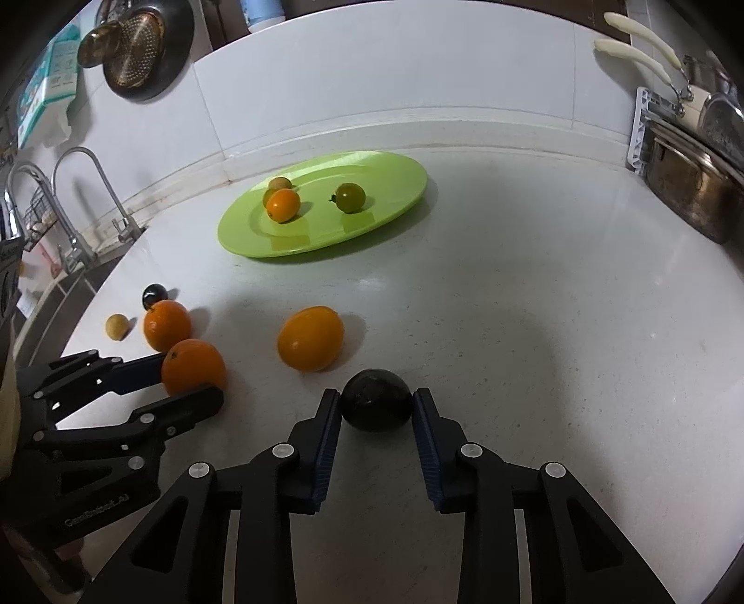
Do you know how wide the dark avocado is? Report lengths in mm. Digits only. 30
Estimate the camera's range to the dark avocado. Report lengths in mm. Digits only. 108
